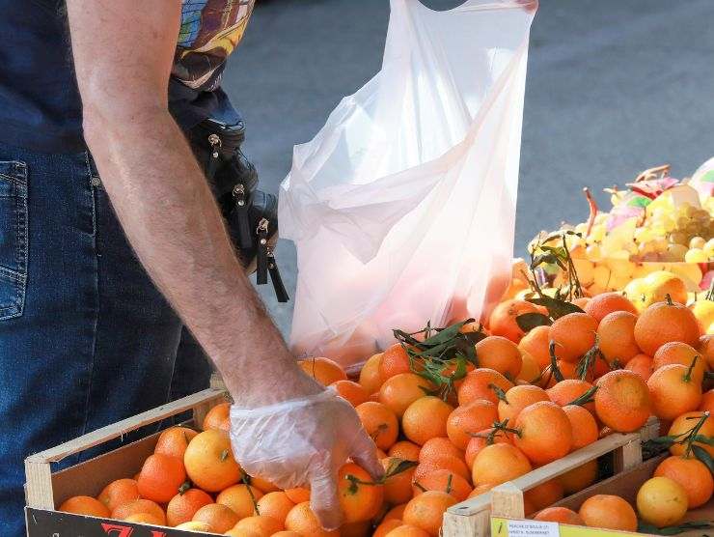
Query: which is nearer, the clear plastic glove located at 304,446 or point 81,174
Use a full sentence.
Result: Looking at the clear plastic glove located at 304,446 and point 81,174, what sits nearer the lens is the clear plastic glove located at 304,446.
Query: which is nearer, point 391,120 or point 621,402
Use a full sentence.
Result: Looking at point 391,120 and point 621,402, what sits nearer the lens is point 621,402.
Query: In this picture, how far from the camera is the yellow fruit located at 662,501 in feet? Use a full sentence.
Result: The yellow fruit located at 662,501 appears at a camera distance of 5 feet.
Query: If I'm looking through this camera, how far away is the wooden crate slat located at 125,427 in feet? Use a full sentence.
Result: From where the picture was taken, the wooden crate slat located at 125,427 is about 5 feet away.
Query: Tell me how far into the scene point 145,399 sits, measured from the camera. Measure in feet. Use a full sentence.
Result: From the lens, point 145,399 is about 6 feet away.
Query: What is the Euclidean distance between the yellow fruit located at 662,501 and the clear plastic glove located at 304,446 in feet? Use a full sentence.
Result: Between the yellow fruit located at 662,501 and the clear plastic glove located at 304,446, the distance is 1 foot.
